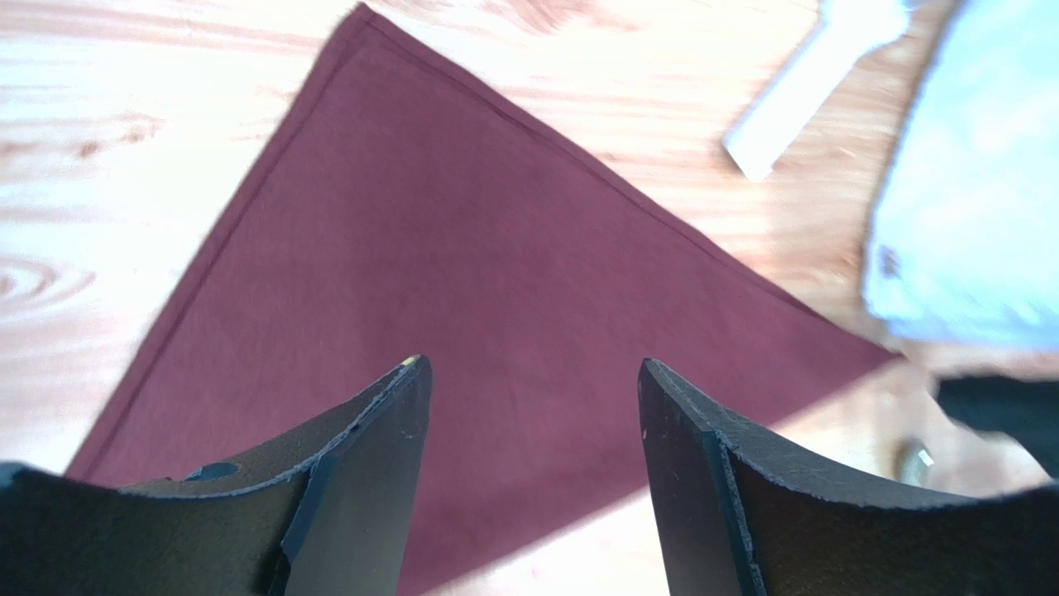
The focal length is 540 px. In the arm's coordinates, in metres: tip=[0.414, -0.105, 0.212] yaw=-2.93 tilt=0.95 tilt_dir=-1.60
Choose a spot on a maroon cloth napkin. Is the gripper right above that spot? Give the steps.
Maroon cloth napkin: at (428, 233)
Where the gripper would land: (433, 342)
Offset right in the picture ≈ -0.005 m
Offset up in the picture ≈ 0.068 m
Picture right, in the arm's axes = (cos(yaw), sin(yaw)) = (cos(-2.93), sin(-2.93)) = (-0.978, -0.210)
Picture up, in the arm's axes = (-sin(yaw), cos(yaw)) = (0.210, -0.978)
Move = offset right × picture right + offset up × picture up = -0.005 × (-0.978, -0.210) + 0.068 × (0.210, -0.978) = (0.019, -0.065) m
New position = tip + move = (0.414, -0.105) + (0.019, -0.065) = (0.433, -0.170) m
Length of the move = √(0.019² + (-0.065)²) = 0.068 m
Lined up (within 0.02 m)? 0.068 ≥ 0.02, so no
